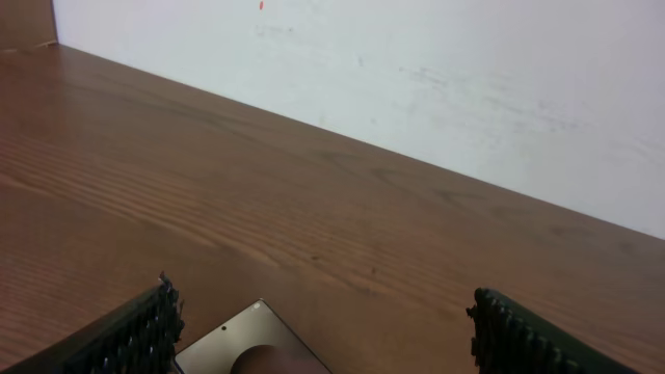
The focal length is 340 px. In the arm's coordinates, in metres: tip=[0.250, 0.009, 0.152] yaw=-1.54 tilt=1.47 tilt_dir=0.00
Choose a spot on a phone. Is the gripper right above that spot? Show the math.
Phone: pixel (253, 344)
Where the gripper would land: below the image
Gap right in the image ≈ -0.015 m
Gap up in the image ≈ 0.084 m
Image right, in the arm's axes = (cos(yaw), sin(yaw)) = (cos(-1.54), sin(-1.54)) = (0.031, -1.000)
Image up, in the arm's axes = (-sin(yaw), cos(yaw)) = (1.000, 0.031)
Move = gap right × image right + gap up × image up = -0.015 × (0.031, -1.000) + 0.084 × (1.000, 0.031) = (0.084, 0.018) m
Target = tip + move = (0.250, 0.009) + (0.084, 0.018) = (0.334, 0.027) m
Length of the move = √(0.084² + 0.018²) = 0.086 m
Lined up (within 0.02 m)? 0.086 ≥ 0.02, so no
